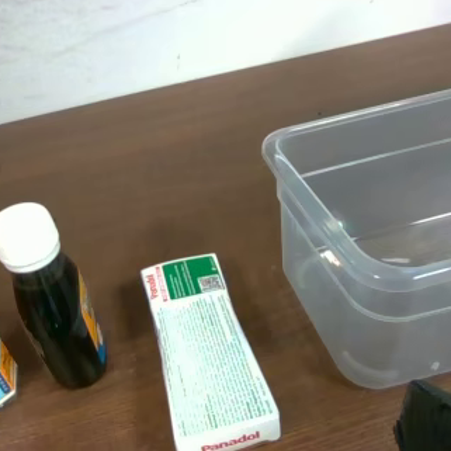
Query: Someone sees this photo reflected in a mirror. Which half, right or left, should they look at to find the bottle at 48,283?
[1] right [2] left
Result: [1]
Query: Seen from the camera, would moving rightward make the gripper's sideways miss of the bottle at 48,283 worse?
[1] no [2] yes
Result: [2]
